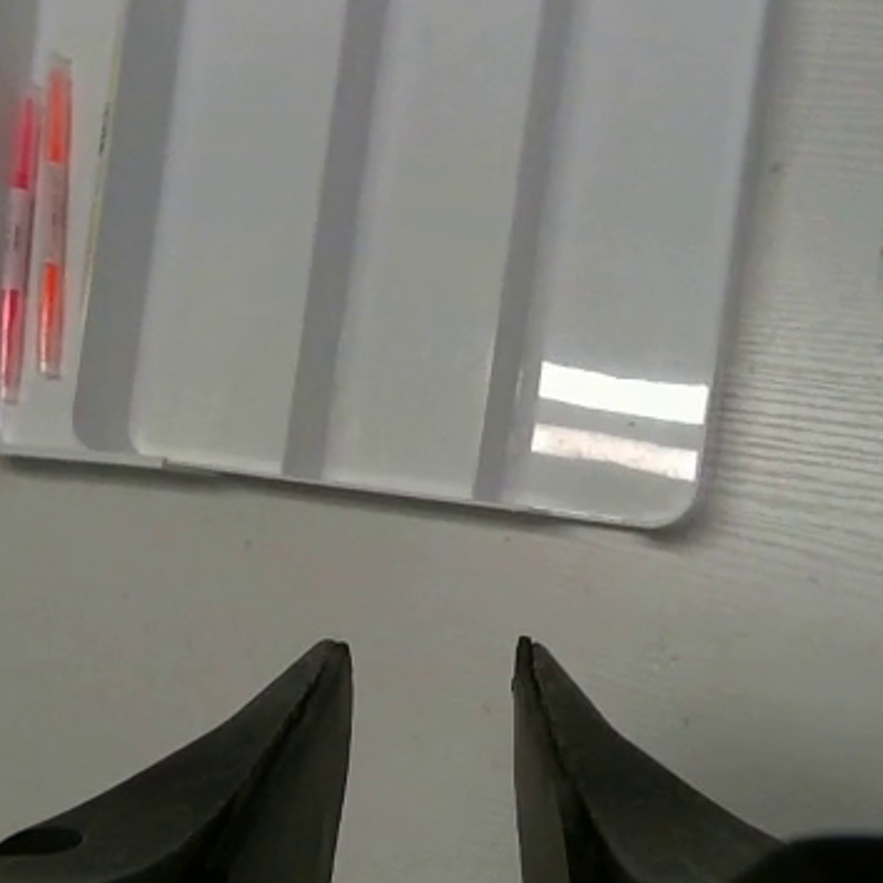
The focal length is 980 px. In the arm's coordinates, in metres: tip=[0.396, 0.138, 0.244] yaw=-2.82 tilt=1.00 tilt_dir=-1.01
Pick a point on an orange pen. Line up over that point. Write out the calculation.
Orange pen: pixel (58, 98)
Going straight down, the gripper lands at: (673, 642)
Gap right in the image ≈ -0.286 m
Gap up in the image ≈ 0.256 m
Image right, in the arm's axes = (cos(yaw), sin(yaw)) = (cos(-2.82), sin(-2.82)) = (-0.949, -0.316)
Image up, in the arm's axes = (-sin(yaw), cos(yaw)) = (0.316, -0.949)
Move = gap right · image right + gap up · image up = -0.286 · (-0.949, -0.316) + 0.256 · (0.316, -0.949) = (0.352, -0.153) m
Target = tip + move = (0.396, 0.138) + (0.352, -0.153) = (0.748, -0.015) m
Length of the move = √(0.352² + (-0.153)²) = 0.384 m
Lined up before the move (within 0.02 m)? 0.384 ≥ 0.02, so no
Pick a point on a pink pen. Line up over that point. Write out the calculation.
Pink pen: pixel (26, 153)
Going straight down, the gripper lands at: (673, 642)
Gap right in the image ≈ -0.303 m
Gap up in the image ≈ 0.232 m
Image right, in the arm's axes = (cos(yaw), sin(yaw)) = (cos(-2.82), sin(-2.82)) = (-0.949, -0.316)
Image up, in the arm's axes = (-sin(yaw), cos(yaw)) = (0.316, -0.949)
Move = gap right · image right + gap up · image up = -0.303 · (-0.949, -0.316) + 0.232 · (0.316, -0.949) = (0.361, -0.124) m
Target = tip + move = (0.396, 0.138) + (0.361, -0.124) = (0.757, 0.014) m
Length of the move = √(0.361² + (-0.124)²) = 0.382 m
Lined up before the move (within 0.02 m)? 0.382 ≥ 0.02, so no
